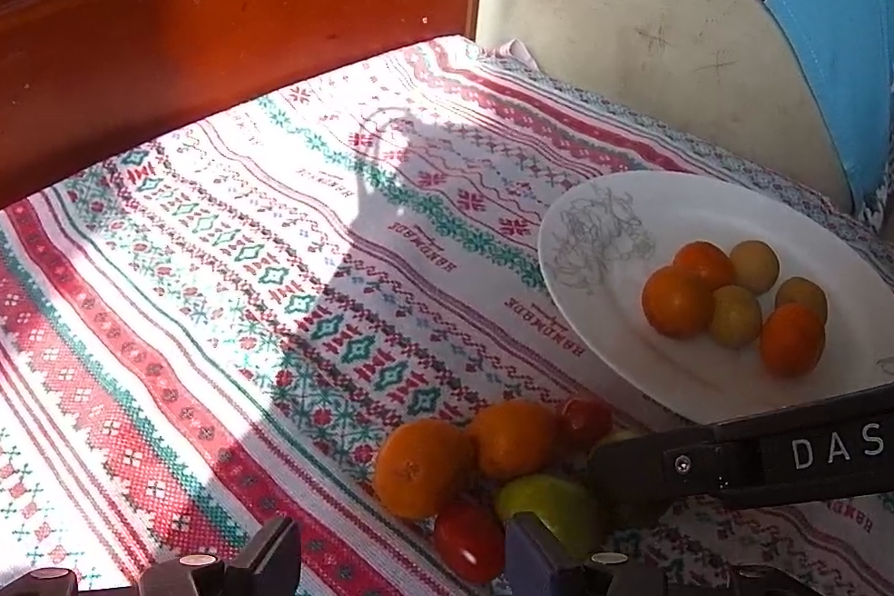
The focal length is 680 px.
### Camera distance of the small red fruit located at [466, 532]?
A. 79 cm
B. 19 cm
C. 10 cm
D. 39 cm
B. 19 cm

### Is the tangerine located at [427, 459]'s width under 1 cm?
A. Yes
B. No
B. No

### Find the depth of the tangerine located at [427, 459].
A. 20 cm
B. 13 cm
A. 20 cm

